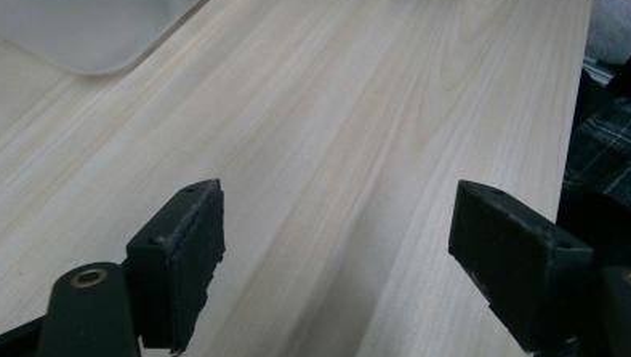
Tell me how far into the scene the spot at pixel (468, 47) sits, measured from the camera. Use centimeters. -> 20.3
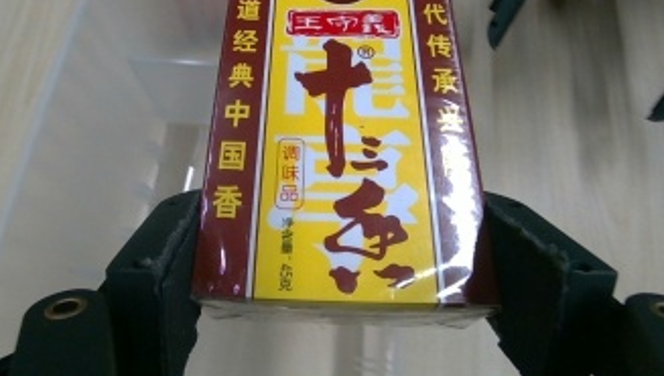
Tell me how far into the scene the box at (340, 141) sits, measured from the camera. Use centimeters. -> 9.4
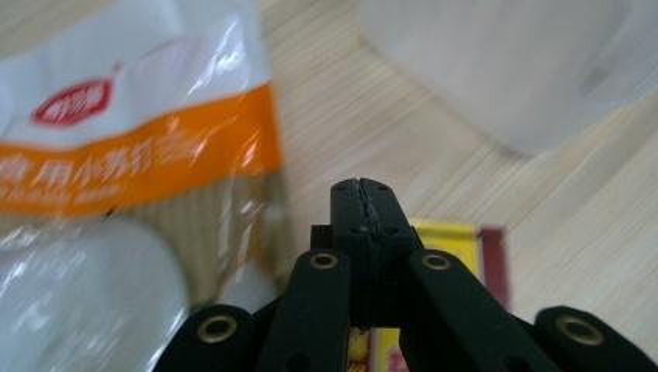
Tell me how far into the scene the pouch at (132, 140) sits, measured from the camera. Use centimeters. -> 14.9
